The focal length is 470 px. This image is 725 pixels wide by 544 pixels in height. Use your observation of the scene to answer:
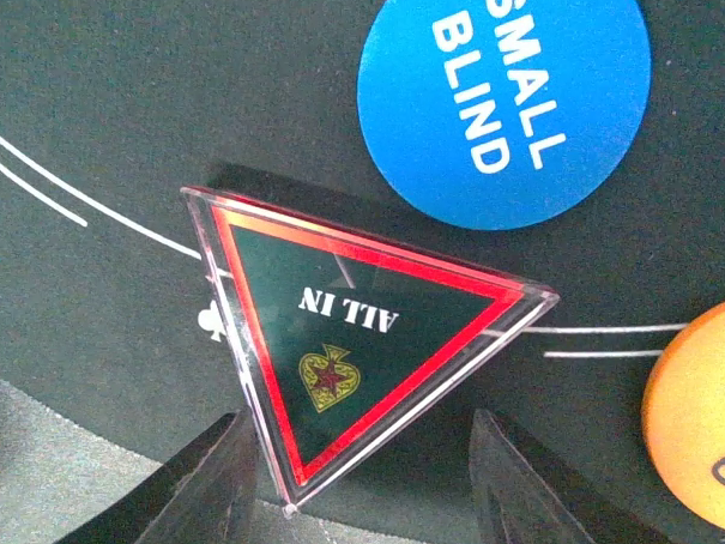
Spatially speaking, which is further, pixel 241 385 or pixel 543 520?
pixel 241 385

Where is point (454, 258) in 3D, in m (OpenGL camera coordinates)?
(0.017, 0.003, -0.088)

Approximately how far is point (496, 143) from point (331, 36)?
3.6 cm

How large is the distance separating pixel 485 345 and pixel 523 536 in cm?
3.0

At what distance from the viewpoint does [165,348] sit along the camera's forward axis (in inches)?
4.02

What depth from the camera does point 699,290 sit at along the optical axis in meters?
0.085

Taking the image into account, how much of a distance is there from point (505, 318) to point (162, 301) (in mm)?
70

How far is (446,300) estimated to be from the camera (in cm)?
8.2

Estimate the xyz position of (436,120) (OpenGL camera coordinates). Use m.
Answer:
(0.012, 0.025, -0.077)

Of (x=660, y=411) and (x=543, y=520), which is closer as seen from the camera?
(x=543, y=520)

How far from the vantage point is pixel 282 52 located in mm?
87

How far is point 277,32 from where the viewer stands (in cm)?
8.6

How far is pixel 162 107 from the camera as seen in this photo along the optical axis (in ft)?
0.301

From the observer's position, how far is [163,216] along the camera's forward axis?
0.315 ft

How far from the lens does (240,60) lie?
0.289 feet

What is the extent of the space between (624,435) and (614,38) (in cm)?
7.2
